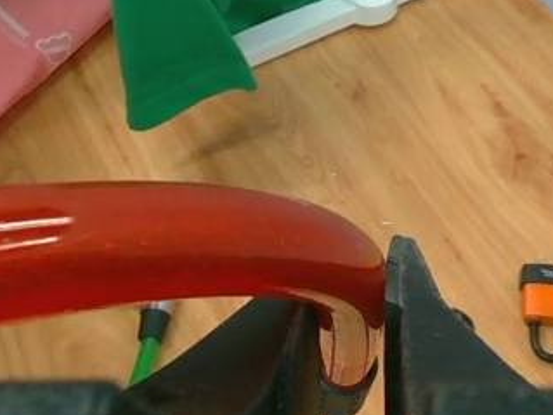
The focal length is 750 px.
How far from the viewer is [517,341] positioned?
0.536 metres

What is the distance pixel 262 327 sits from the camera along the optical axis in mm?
99

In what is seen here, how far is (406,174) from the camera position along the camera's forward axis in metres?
0.627

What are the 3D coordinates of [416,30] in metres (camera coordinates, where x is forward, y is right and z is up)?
(0.730, 0.142, 0.178)

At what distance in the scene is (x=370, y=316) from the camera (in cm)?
10.5

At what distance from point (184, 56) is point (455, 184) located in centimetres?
25.6

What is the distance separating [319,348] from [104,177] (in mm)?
567

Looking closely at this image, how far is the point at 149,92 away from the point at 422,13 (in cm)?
34.5

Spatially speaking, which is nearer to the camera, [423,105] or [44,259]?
[44,259]

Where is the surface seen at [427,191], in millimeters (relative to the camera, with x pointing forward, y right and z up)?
(617, 128, 13)

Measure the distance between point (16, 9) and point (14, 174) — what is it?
0.140 meters

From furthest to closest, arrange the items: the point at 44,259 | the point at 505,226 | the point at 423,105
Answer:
the point at 423,105
the point at 505,226
the point at 44,259

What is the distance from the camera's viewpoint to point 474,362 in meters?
0.084

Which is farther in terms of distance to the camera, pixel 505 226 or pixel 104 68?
pixel 104 68

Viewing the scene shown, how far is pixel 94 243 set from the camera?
0.247 ft

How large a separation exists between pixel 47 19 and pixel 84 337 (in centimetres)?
28.2

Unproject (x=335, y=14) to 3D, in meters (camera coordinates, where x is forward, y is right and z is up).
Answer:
(0.717, 0.059, 0.188)

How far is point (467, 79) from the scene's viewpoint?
2.262 feet

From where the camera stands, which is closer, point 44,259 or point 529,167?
point 44,259

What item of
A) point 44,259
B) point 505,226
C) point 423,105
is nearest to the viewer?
point 44,259

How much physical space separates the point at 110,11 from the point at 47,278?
0.671 metres

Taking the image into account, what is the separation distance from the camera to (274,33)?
0.708 metres

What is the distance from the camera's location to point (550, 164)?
0.627 m
